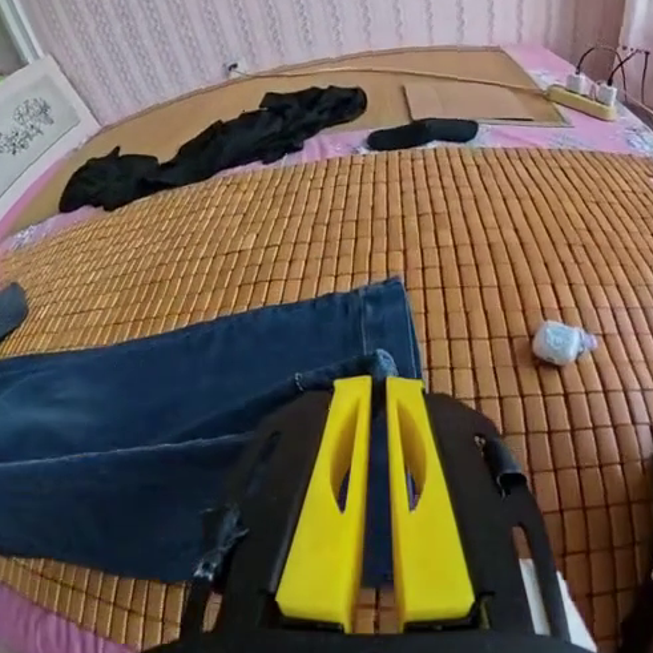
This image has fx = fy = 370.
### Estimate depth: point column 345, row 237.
53.5 centimetres

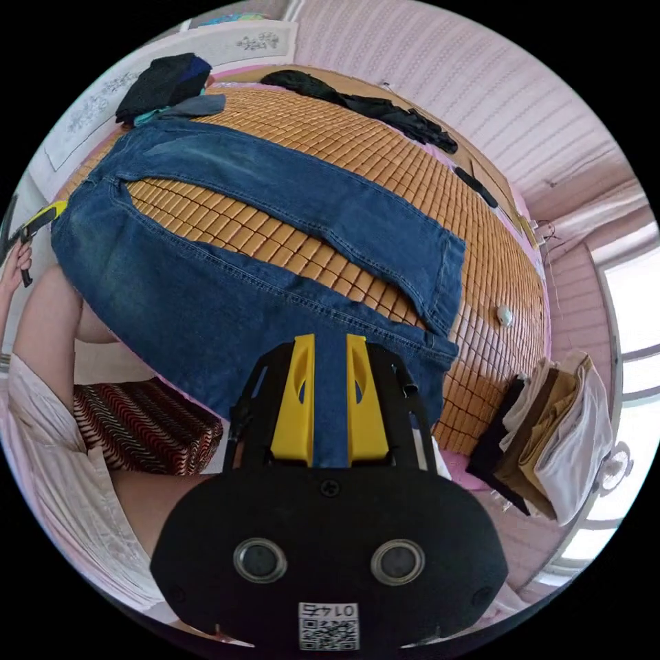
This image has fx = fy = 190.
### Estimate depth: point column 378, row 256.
27.8 centimetres

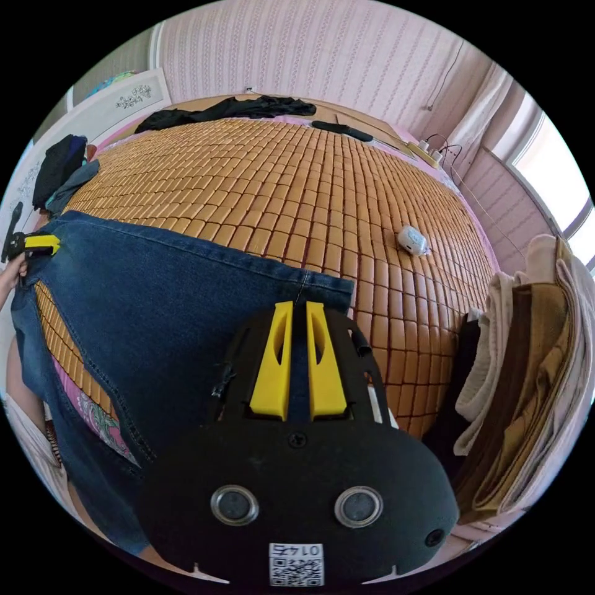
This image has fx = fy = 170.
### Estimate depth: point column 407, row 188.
32.1 centimetres

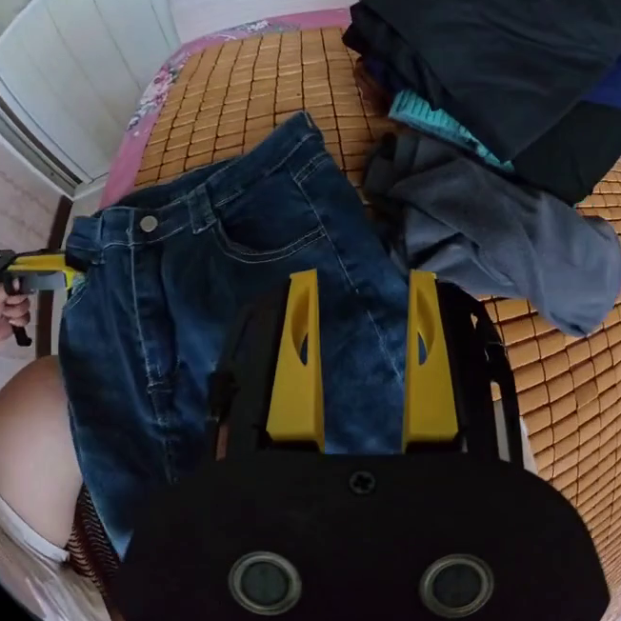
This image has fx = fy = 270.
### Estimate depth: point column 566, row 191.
16.0 centimetres

